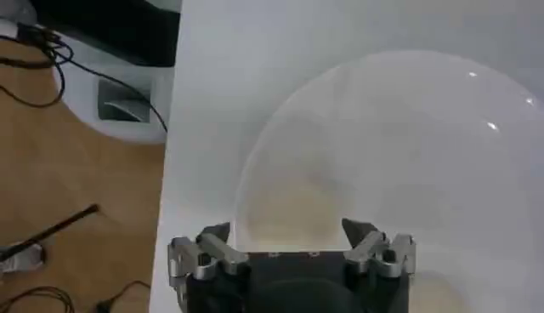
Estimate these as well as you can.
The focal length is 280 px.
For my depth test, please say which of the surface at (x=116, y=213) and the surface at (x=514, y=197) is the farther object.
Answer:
the surface at (x=116, y=213)
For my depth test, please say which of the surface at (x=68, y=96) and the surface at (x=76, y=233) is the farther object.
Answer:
the surface at (x=76, y=233)
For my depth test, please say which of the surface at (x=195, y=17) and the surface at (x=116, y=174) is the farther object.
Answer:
the surface at (x=116, y=174)
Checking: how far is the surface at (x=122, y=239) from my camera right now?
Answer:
about 40.3 inches
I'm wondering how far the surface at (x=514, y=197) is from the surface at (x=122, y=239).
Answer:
about 44.5 inches
